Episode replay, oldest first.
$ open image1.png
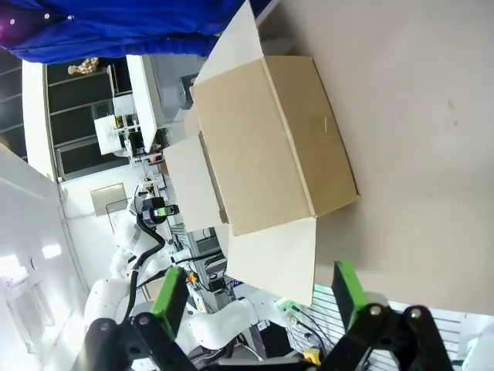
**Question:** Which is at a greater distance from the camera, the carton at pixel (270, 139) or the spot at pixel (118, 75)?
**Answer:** spot at pixel (118, 75)

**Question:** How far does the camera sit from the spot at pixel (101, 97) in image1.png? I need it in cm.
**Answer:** 588

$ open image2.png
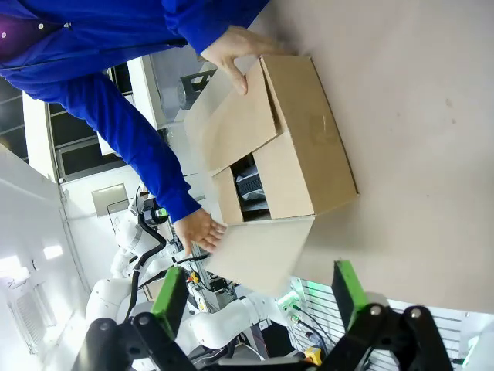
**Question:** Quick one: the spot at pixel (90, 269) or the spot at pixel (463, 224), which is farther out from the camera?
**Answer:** spot at pixel (90, 269)

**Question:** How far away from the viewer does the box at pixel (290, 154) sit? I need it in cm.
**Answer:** 38

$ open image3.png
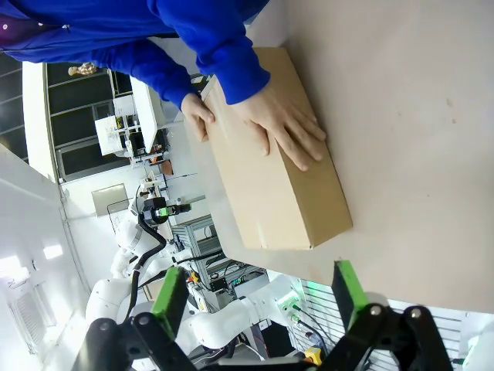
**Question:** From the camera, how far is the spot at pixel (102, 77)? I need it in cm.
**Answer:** 595

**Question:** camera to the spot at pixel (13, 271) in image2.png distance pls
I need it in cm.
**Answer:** 229

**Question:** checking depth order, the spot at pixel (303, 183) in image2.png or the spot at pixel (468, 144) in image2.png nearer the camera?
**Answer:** spot at pixel (468, 144) in image2.png

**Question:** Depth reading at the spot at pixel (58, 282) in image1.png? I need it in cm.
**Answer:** 356

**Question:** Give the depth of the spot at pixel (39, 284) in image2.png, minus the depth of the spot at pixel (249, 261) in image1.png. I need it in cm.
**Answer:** 226

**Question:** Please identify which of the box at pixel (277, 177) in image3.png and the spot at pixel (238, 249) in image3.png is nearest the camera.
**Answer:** box at pixel (277, 177) in image3.png

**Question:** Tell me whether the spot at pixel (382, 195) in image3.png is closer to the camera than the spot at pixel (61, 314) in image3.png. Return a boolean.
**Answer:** true

